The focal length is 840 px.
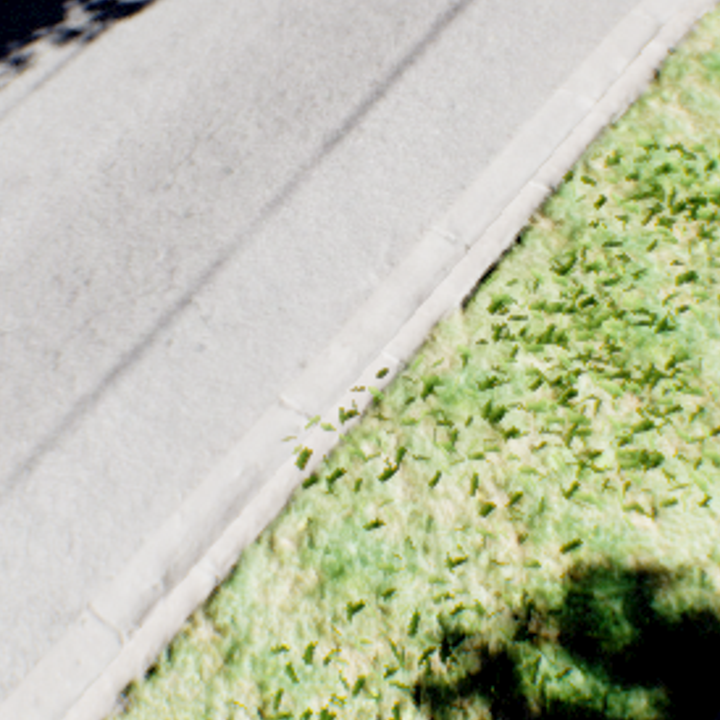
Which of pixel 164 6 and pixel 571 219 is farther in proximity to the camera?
pixel 164 6

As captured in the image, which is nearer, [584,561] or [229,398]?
[584,561]

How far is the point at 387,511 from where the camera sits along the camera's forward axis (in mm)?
3917

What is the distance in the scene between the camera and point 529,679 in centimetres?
338

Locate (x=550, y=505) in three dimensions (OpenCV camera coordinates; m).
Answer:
(0.85, 0.63, 3.77)

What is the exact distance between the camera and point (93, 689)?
3.89m

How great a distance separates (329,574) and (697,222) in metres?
2.58

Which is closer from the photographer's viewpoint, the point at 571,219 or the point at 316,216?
the point at 571,219

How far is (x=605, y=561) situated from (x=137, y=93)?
478 cm

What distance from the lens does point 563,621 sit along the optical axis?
3.52 metres

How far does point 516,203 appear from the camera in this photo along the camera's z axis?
4693mm

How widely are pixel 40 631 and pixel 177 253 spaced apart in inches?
89.5

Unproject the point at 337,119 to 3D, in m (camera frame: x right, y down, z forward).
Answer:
(-0.15, -1.65, 5.59)

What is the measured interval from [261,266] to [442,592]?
2287 millimetres

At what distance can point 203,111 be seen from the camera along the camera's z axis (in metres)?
5.98

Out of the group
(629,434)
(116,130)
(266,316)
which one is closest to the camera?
(629,434)

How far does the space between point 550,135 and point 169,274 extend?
8.24 ft

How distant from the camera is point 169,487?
4.46 m

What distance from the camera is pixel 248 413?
4566mm

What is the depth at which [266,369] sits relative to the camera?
4.69 metres

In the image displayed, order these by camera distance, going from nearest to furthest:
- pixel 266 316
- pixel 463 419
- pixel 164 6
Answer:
pixel 463 419
pixel 266 316
pixel 164 6

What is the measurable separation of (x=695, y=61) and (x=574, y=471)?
2.78 metres

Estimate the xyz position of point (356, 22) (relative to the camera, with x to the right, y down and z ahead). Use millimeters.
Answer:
(-25, -2545, 6101)
